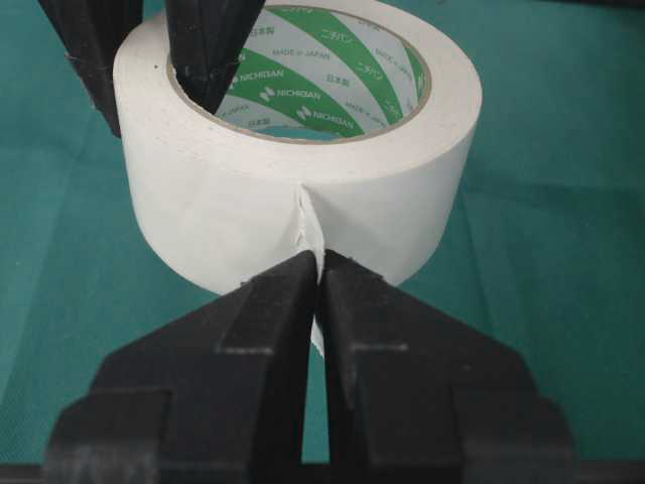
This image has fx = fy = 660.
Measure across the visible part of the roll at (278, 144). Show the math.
Real size ~ 8.4 cm
Edge pixels: (125, 152), (472, 135)
Size in pixels = sqrt((472 - 125)**2 + (152 - 135)**2) = 347 px
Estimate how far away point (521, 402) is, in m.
0.078
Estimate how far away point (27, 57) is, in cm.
45.0
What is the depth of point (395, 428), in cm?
7.7
